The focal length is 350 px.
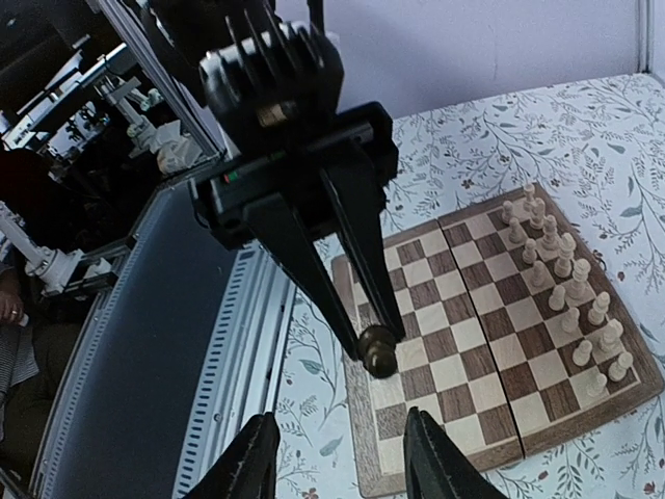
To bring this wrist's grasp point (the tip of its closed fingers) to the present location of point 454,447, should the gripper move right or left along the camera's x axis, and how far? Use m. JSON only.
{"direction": "right", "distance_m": 0.027}

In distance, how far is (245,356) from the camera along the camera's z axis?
0.44 m

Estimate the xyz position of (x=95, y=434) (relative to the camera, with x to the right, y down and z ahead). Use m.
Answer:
(-0.405, 0.316, 0.447)

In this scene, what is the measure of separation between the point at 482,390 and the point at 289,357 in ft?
0.75

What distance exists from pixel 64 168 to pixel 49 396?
2756 millimetres

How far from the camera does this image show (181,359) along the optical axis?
47.8 cm

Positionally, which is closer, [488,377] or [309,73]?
[309,73]

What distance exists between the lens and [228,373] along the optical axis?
1.401 ft

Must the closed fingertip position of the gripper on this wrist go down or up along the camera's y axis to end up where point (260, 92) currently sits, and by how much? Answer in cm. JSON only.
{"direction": "up", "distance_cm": 8.9}

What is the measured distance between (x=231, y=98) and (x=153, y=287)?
0.66 meters

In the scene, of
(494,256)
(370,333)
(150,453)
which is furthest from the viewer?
(150,453)

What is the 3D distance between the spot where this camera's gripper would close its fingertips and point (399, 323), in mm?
61

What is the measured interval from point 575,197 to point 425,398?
0.32m

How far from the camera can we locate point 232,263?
570mm

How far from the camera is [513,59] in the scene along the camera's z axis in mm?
578

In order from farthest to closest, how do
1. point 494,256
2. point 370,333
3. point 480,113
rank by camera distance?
point 480,113, point 494,256, point 370,333

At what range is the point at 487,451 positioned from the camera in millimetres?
240

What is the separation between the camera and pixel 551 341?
274 millimetres

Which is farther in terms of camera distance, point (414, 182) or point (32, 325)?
point (32, 325)

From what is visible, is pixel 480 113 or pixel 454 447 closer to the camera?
pixel 454 447

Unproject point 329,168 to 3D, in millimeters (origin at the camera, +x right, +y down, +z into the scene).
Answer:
(-2, -33, 148)

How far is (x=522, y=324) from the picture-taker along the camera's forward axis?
0.973ft

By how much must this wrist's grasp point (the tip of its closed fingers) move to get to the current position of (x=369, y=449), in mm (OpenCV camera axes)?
(30, 130, 189)

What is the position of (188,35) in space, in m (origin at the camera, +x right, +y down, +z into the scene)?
(-0.069, -0.100, 0.138)

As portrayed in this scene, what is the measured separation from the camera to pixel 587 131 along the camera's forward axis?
43.7 cm

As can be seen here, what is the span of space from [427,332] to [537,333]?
0.357 ft

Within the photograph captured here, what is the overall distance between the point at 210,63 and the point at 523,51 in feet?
2.35
